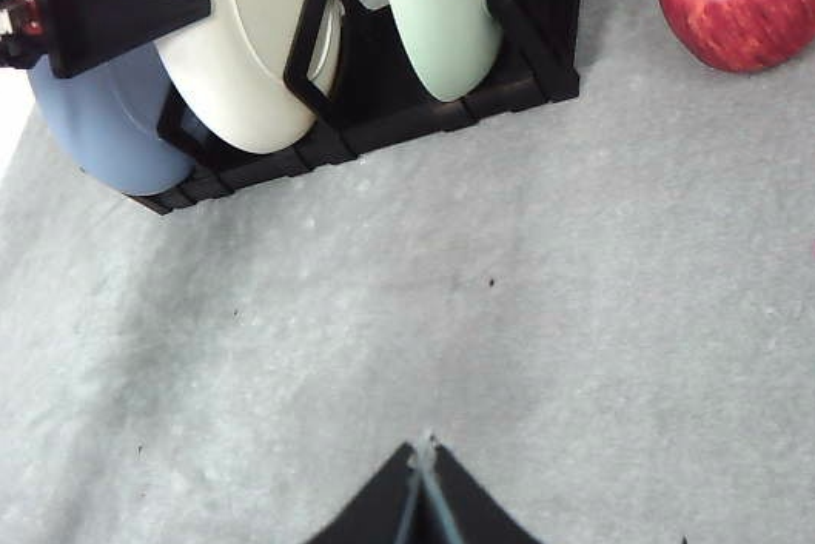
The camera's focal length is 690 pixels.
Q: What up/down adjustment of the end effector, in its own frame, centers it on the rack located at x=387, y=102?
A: Up: 0.041 metres.
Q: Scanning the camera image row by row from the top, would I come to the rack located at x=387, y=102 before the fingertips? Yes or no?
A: Yes.
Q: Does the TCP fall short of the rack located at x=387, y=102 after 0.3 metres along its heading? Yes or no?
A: Yes.
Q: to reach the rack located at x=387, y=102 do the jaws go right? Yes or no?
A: No.
